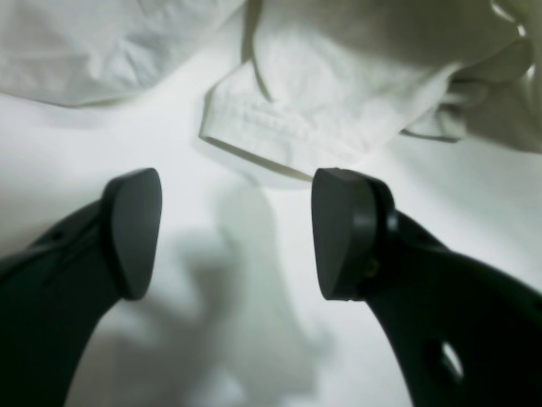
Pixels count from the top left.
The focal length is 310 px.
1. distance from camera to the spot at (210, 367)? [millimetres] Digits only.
119
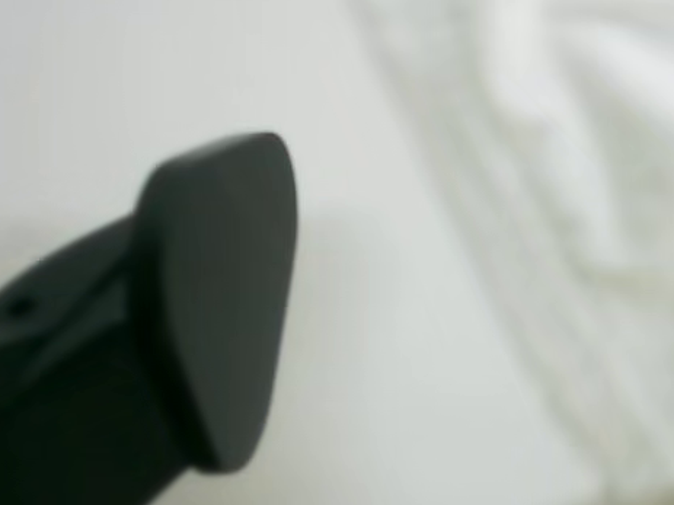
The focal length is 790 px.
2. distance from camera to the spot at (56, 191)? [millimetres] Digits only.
294
